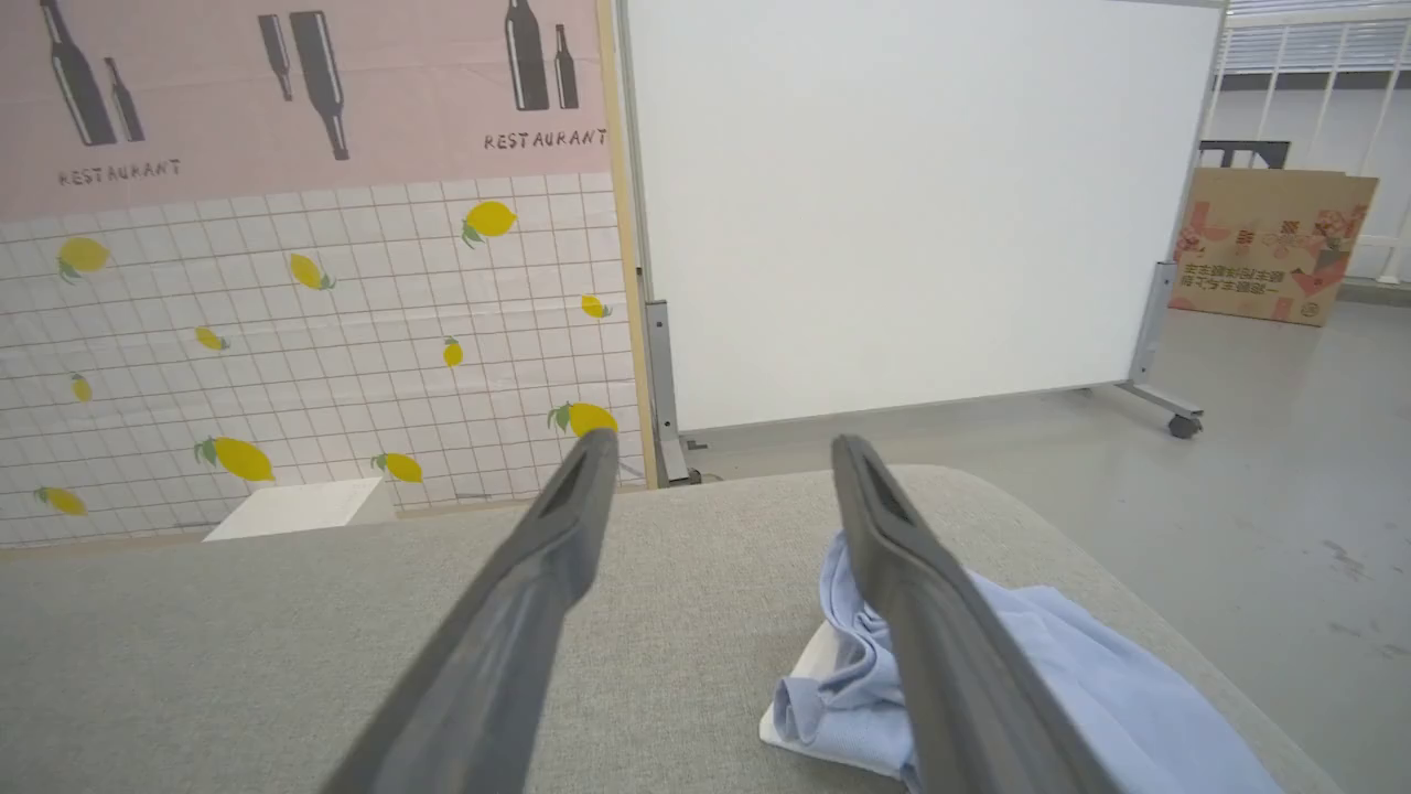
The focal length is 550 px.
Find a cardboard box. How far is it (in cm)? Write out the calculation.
Pixel: (1267, 242)
Edge pixels: (1263, 319), (1282, 170)
Size in the image = sqrt((1282 - 1263)^2 + (319 - 170)^2) = 150 px
Actual size: about 48.7 cm
Distance = focal length * actual size / size in the image = 550 * 48.7 / 150 = 178.6 cm
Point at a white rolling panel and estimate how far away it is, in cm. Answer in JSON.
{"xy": [914, 208], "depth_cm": 100.4}
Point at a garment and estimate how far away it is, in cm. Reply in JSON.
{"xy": [1059, 661], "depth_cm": 24.4}
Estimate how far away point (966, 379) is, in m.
1.164
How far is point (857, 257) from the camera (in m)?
1.023
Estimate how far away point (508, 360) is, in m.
0.876
